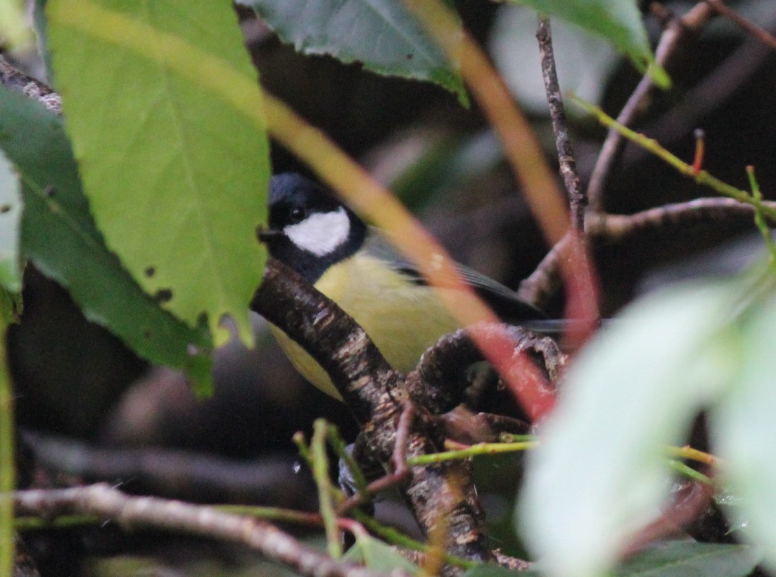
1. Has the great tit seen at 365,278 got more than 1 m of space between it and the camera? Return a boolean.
false
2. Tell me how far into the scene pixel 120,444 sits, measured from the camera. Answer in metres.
Roughly 0.592 m.
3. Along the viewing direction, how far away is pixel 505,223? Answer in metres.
Somewhere near 0.598 m.
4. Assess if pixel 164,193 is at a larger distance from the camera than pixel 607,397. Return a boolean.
true
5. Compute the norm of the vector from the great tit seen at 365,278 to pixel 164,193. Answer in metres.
Straight line: 0.219 m.
